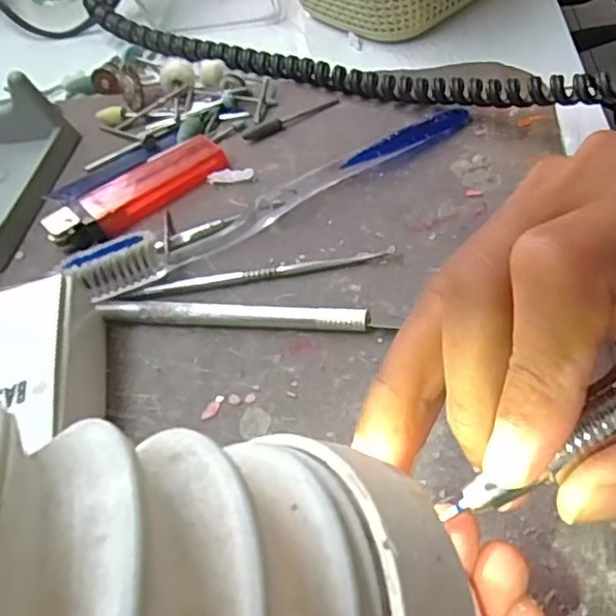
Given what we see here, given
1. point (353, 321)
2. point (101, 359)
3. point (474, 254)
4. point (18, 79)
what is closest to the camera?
point (474, 254)

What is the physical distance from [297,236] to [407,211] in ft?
0.158

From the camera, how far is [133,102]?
0.373 meters

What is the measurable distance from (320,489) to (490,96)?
9.53 inches

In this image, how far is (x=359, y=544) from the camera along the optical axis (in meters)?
0.083

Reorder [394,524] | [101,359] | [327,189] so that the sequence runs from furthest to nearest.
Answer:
[327,189]
[101,359]
[394,524]

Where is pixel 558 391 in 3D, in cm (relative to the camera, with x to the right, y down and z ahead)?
(4.6, 1.6, 11.5)

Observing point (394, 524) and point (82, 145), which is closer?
point (394, 524)

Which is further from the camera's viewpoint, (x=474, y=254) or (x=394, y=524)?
(x=474, y=254)

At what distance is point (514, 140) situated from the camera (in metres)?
0.291

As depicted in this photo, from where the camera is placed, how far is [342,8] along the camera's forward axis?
36.7 centimetres

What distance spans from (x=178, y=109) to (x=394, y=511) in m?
0.312

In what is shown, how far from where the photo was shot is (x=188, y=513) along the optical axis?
0.078 m

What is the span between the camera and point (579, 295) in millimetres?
108

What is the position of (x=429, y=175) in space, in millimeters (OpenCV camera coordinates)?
(55, -61, 289)

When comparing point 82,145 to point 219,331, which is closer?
point 219,331

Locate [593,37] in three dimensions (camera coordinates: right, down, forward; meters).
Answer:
(0.714, -0.684, 1.465)

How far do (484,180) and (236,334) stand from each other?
12.4 centimetres

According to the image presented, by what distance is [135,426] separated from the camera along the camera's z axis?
0.247m

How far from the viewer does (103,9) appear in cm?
42.4

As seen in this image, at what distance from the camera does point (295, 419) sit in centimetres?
23.0

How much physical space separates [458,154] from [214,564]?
252mm

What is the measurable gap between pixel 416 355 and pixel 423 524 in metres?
0.055
